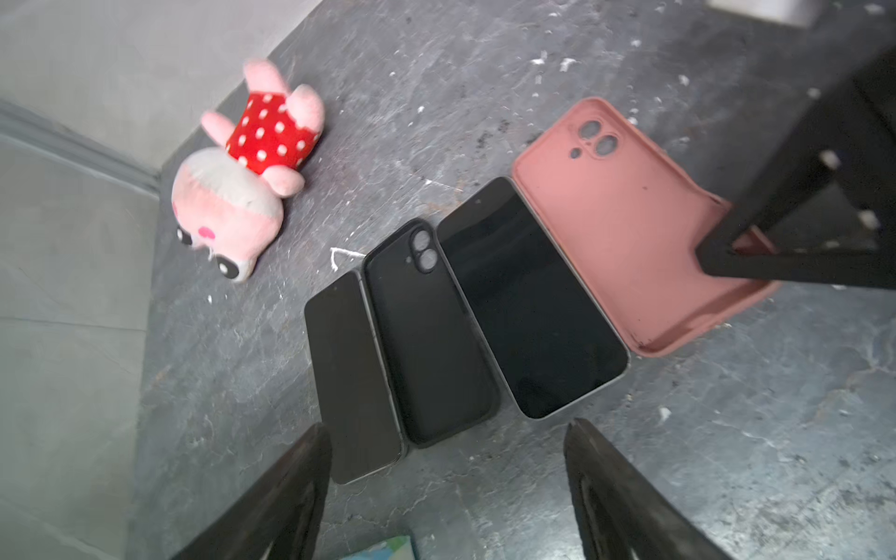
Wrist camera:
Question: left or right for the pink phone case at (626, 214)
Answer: right

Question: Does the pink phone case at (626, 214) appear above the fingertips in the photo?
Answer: yes

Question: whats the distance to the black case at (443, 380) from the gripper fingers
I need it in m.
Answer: approximately 0.127 m

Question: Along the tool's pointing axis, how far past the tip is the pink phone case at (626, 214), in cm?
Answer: approximately 12.6 cm

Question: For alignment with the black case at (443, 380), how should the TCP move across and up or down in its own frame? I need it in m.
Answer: left 0.002 m, down 0.077 m

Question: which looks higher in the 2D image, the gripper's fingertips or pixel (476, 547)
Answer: the gripper's fingertips

